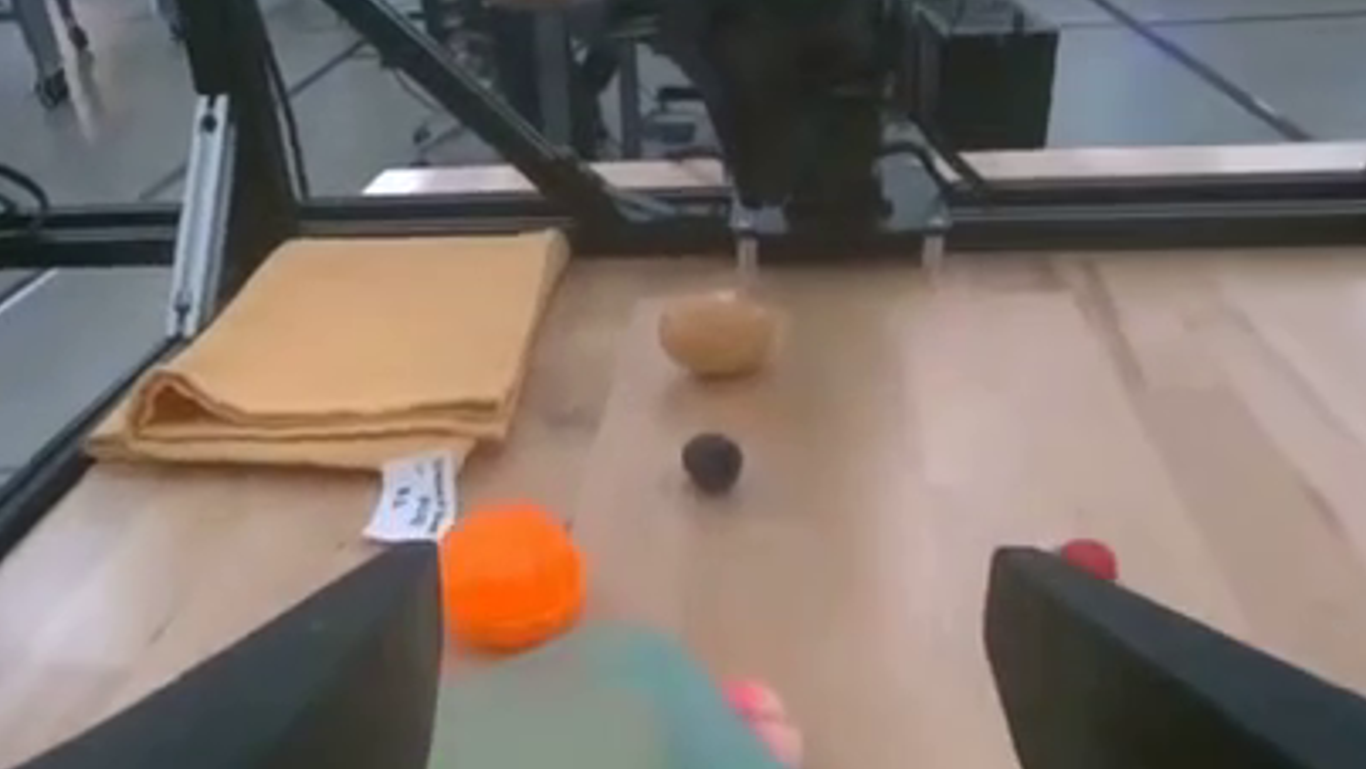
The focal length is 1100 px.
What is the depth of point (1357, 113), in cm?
321.3
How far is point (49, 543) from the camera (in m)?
0.447
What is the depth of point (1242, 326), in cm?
53.9
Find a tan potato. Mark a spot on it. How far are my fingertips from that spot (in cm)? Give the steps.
Where the fingertips would meet: pixel (730, 606), depth ≈ 10.9 cm
Tan potato: pixel (713, 326), depth ≈ 51.5 cm
Forward = object depth − fingertip depth = 51.5 − 10.9 = 40.6 cm
Right of the fingertips ≈ 3.2 cm
Down from the fingertips ≈ -6.2 cm
Straight-line distance = √(forward² + right² + down²) = √(40.6² + 3.2² + (-6.2)²) = 41.2 cm
